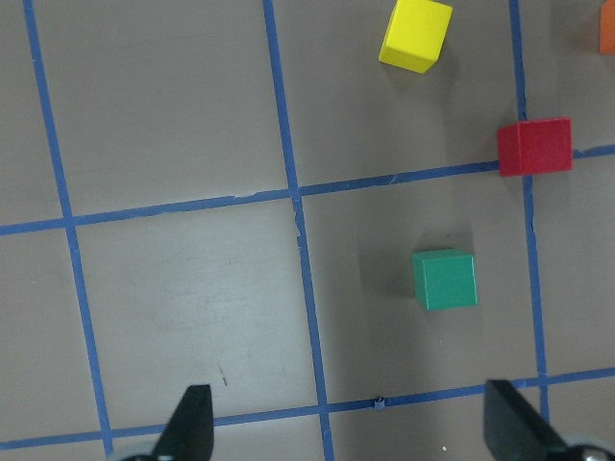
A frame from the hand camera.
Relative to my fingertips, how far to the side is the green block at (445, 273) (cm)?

Something like 11.5 centimeters to the right.

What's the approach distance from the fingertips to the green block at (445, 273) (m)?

Approx. 0.259 meters.

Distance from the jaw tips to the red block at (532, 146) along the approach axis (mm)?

That'd be 255 millimeters.

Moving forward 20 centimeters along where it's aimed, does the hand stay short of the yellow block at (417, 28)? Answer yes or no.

Yes.

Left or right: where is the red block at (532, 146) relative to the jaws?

Looks like right.

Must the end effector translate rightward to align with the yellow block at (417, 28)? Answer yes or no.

Yes.

